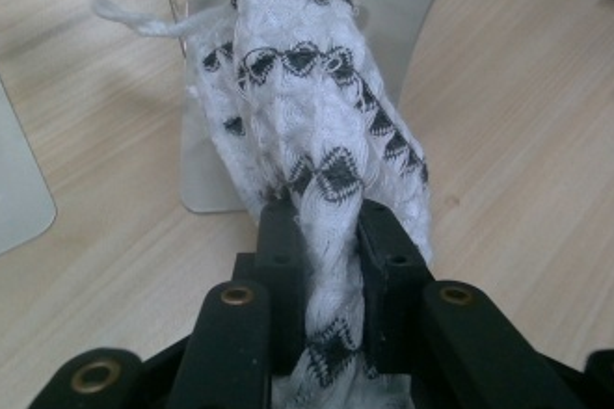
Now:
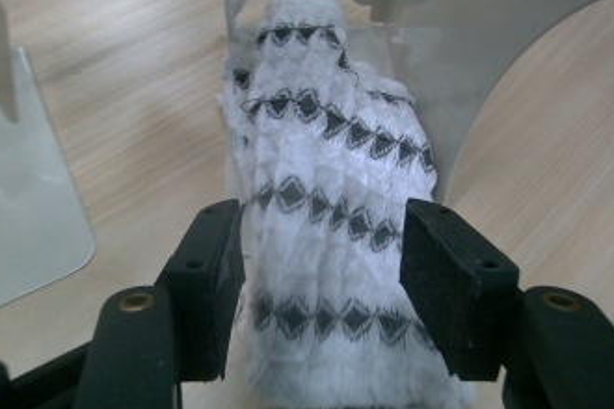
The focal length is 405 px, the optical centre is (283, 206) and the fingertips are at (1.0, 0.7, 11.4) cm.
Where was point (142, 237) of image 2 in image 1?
[102, 201]
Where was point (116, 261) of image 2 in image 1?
[77, 225]
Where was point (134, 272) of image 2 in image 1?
[95, 234]
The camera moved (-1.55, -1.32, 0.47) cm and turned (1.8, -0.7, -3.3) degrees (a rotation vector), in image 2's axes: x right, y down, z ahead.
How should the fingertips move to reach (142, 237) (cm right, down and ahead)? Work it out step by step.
Same point in image 1: (102, 201)
Lens distortion: small
Corrected for the turn = (102, 201) rotated by (-1.8, 0.7, 3.3) degrees = (108, 203)
Parallax in x = 108 - 142 = -34 px
Pixels from centre = 108 - 283 = -175 px
Depth = (focal length * move right - pixels from centre * move ahead) / parallax = (405 * (-1.55) - (-175) * 0.47) / (-34) = (-627.75 - (-82.25)) / (-34) = -545.5 / (-34) = 16.0 cm
Right of the camera = (x - centre x) * depth / focal length = (142 - 283) * 16.0 / 405 = -5.6 cm
Down from the camera = (y - centre y) * depth / focal length = (237 - 206) * 16.0 / 405 = 1.2 cm
Offset = (right, down, depth) - fingertips = (-5.6, 1.2, 16.0) - (1.0, 0.7, 11.4) = (-6.6, 0.5, 4.6) cm
Between the fingers? no
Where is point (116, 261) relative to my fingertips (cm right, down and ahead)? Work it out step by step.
Same point in image 1: (77, 225)
Lens distortion: small
Corrected for the turn = (77, 225) rotated by (-1.8, 0.7, 3.3) degrees = (82, 226)
Parallax in y = 226 - 261 = -35 px
Pixels from centre = 226 - 206 = 20 px
Depth = (focal length * move down - pixels from centre * move ahead) / parallax = (405 * (-1.32) - 20 * 0.47) / (-35) = (-534.6 - 9.4) / (-35) = -544 / (-35) = 15.5 cm
Right of the camera = (x - centre x) * depth / focal length = (116 - 283) * 15.5 / 405 = -6.4 cm
Down from the camera = (y - centre y) * depth / focal length = (261 - 206) * 15.5 / 405 = 2.1 cm
Offset = (right, down, depth) - fingertips = (-6.4, 2.1, 15.5) - (1.0, 0.7, 11.4) = (-7.4, 1.4, 4.1) cm
Between the fingers? no
